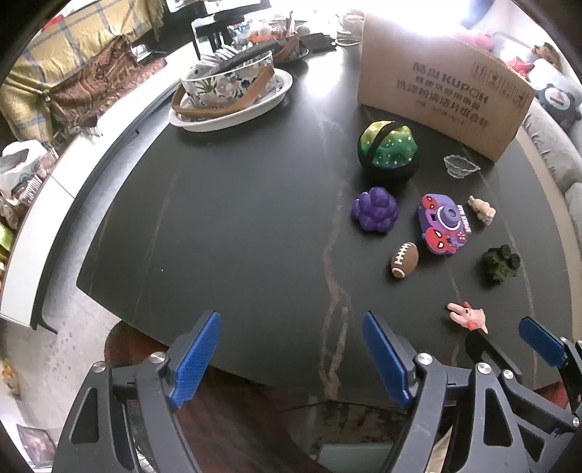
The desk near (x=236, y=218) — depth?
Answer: 0.202 m
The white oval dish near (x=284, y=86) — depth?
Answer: 0.275 m
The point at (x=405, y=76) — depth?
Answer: 0.191 m
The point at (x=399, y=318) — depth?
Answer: 0.152 m
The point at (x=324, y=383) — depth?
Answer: 0.139 m
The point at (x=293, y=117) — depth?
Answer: 0.263 m
